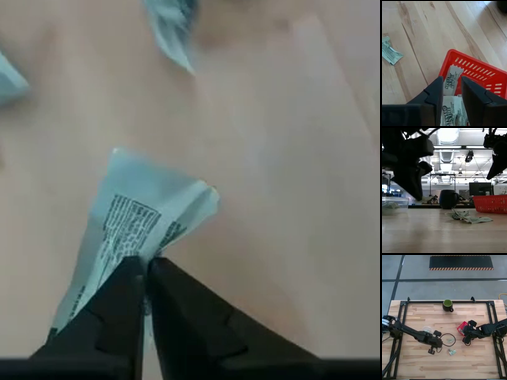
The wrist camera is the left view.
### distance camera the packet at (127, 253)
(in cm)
10.9

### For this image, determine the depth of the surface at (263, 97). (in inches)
6.1

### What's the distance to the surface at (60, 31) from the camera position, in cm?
15.7

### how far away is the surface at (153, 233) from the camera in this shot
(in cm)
11.0

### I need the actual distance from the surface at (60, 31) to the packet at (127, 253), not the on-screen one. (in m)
0.100

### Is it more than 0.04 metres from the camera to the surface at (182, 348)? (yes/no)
Yes.

